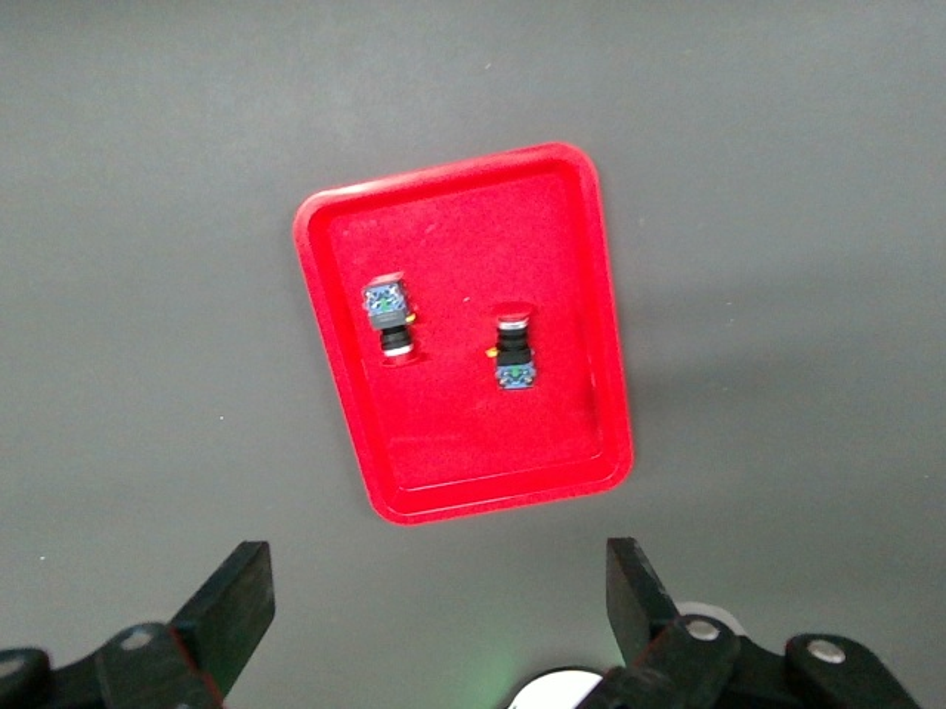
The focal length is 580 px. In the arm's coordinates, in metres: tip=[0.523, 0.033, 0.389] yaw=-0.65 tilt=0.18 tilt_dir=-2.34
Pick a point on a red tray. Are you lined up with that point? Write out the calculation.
Red tray: at (484, 232)
Where the gripper would land: (475, 316)
Error right in the picture ≈ 0.010 m
Error up in the picture ≈ 0.078 m
Picture right, in the arm's axes = (cos(yaw), sin(yaw)) = (cos(-0.65), sin(-0.65)) = (0.796, -0.605)
Picture up, in the arm's axes = (-sin(yaw), cos(yaw)) = (0.605, 0.796)
Move = error right × picture right + error up × picture up = 0.010 × (0.796, -0.605) + 0.078 × (0.605, 0.796) = (0.055, 0.056) m
Target = tip + move = (0.523, 0.033) + (0.055, 0.056) = (0.578, 0.089) m
Distance to move = √(0.055² + 0.056²) = 0.078 m
Lined up (within 0.02 m)? 0.078 ≥ 0.02, so no
